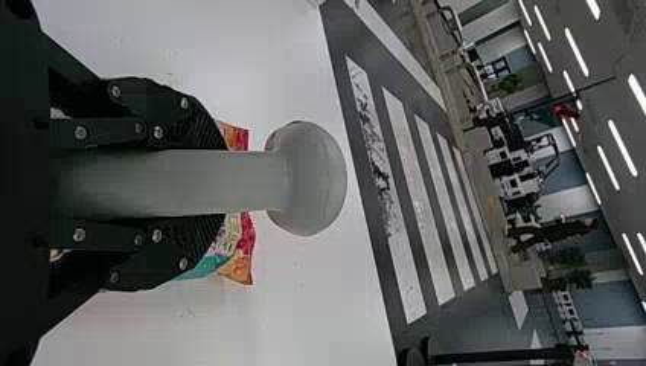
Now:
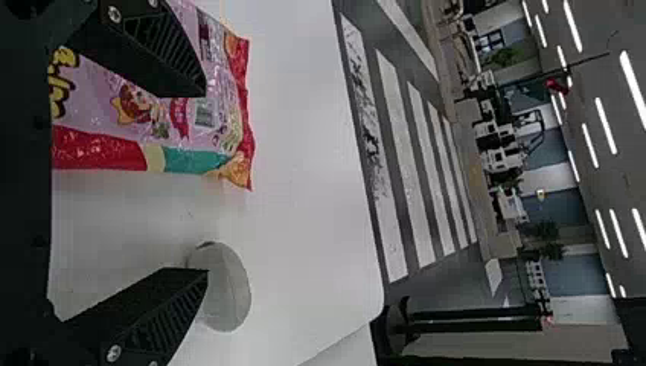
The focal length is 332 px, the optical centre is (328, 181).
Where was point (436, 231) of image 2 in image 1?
[454, 264]
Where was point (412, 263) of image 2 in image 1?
[430, 300]
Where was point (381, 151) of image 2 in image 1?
[392, 186]
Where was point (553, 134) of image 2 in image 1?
[568, 157]
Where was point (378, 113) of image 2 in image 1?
[387, 148]
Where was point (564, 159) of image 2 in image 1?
[582, 181]
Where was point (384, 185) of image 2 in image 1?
[397, 220]
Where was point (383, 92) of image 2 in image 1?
[391, 127]
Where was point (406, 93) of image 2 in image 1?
[413, 126]
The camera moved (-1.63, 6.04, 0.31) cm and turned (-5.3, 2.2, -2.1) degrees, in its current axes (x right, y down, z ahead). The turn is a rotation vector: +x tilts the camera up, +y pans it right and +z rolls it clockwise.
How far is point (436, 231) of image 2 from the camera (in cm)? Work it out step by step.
Same point in image 1: (454, 264)
Lens distortion: small
Corrected for the turn = (454, 264) rotated by (5.3, -2.2, 2.1) degrees = (435, 235)
Shift in y = 235 - 231 = 4 px, too small to triangulate
Depth by eye ≈ 378.2 cm
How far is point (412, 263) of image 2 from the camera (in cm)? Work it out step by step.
Same point in image 1: (430, 300)
Lens distortion: small
Corrected for the turn = (430, 300) rotated by (5.3, -2.2, 2.1) degrees = (410, 269)
Shift in y = 269 - 263 = 6 px, too small to triangulate
Depth by eye ≈ 289.2 cm
